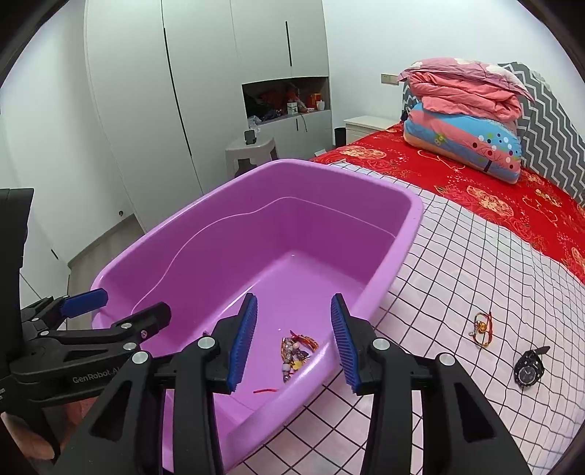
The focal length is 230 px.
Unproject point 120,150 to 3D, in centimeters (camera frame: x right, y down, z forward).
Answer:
(-105.4, -59.9, 96.6)

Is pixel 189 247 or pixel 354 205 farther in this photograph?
pixel 354 205

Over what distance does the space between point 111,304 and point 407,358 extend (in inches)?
11.36

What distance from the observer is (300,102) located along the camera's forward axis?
73.29 inches

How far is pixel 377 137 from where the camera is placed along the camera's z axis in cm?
105.3

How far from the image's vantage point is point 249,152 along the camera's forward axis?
124.8cm

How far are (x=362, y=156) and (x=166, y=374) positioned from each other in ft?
3.064

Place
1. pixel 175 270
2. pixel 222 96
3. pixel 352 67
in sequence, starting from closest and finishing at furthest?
pixel 175 270 < pixel 222 96 < pixel 352 67

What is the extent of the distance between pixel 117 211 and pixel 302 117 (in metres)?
1.907

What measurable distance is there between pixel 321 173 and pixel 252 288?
0.749 ft

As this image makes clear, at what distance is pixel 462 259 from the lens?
390mm

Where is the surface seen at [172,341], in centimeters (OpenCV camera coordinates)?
(-19.0, 14.4, 29.5)

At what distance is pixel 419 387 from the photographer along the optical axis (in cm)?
6.6

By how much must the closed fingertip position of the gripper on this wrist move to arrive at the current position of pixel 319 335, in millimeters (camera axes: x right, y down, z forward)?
(37, 92, 188)

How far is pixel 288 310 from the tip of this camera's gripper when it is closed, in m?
0.234

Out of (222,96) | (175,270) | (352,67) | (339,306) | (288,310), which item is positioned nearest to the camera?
(339,306)

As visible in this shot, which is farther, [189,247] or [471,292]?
[471,292]

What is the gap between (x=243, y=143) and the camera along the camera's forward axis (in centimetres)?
130.8

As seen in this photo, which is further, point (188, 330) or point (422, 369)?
point (188, 330)

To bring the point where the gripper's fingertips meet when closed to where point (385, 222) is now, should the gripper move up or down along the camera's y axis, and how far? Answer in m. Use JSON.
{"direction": "up", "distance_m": 0.072}

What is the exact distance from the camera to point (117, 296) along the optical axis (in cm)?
20.7

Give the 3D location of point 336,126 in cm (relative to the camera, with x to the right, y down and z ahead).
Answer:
(45.2, -130.6, 212.2)

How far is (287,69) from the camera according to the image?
1.440m

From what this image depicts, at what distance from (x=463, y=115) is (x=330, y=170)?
0.903 meters

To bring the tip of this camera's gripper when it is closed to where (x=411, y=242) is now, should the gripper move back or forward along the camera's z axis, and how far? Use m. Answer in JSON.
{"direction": "forward", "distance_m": 0.056}

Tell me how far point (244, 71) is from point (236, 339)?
5.872ft

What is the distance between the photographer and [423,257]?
407 millimetres
